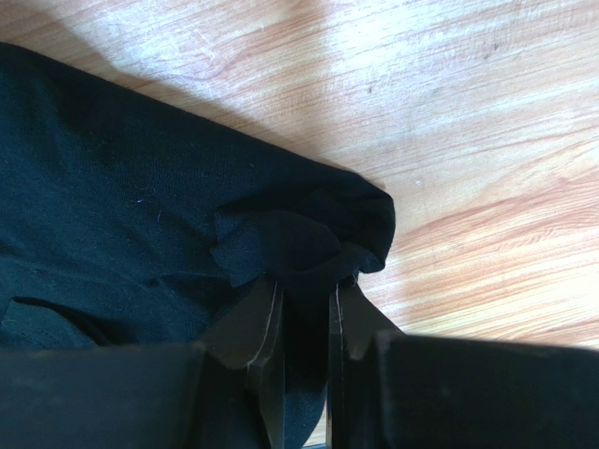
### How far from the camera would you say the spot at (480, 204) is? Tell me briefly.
I'd say 16.1cm.

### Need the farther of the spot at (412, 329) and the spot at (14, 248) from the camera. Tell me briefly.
The spot at (412, 329), it's more distant.

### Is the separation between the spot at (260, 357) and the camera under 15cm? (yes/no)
Yes.

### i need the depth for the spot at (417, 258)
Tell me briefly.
It's about 17.8cm away.

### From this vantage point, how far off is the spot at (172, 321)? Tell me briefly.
Depth: 18.4cm.

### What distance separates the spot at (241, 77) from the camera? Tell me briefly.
Close to 13.0cm.

